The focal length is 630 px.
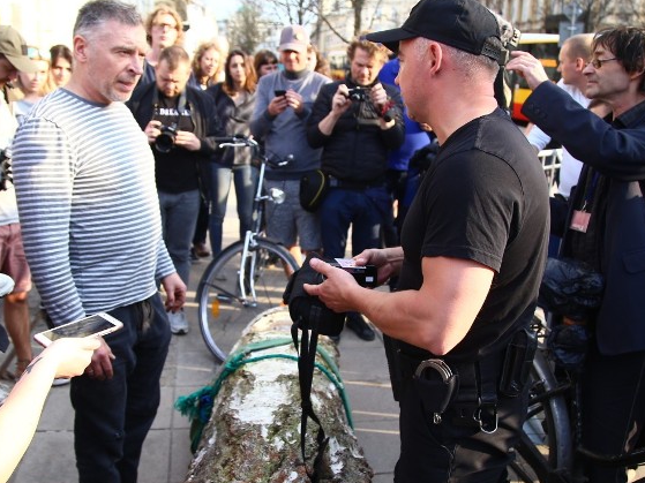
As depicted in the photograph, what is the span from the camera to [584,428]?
9.00ft

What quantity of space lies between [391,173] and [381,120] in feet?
2.34

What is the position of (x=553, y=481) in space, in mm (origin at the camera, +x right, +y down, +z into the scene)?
(984, 1027, 2752)

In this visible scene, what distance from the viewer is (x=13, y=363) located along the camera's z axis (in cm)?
444

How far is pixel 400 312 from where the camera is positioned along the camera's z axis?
172cm

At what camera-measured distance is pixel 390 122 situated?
471 centimetres

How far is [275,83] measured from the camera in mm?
5656

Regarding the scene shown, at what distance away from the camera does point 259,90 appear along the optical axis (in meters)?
5.69

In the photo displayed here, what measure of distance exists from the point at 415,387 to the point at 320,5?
64.6 feet

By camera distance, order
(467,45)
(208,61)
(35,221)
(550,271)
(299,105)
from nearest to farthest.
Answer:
(467,45)
(35,221)
(550,271)
(299,105)
(208,61)

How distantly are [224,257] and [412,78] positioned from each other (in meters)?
3.23

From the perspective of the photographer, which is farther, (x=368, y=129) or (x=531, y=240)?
(x=368, y=129)

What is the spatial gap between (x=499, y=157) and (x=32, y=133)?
1597mm

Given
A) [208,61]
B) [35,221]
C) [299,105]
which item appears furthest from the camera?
[208,61]

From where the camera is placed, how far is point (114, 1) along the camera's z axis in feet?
8.13

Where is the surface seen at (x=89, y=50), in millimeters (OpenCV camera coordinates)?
(-878, -722, 2324)

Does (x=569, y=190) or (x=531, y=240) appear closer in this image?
(x=531, y=240)

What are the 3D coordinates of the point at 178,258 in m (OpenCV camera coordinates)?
(-1.14, 0.14, 4.90)

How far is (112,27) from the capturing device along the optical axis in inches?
92.0

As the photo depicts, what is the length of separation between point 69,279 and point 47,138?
20.4 inches

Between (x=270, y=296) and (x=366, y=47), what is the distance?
7.23ft

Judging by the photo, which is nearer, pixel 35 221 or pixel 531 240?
pixel 531 240

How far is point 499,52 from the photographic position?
5.90 feet
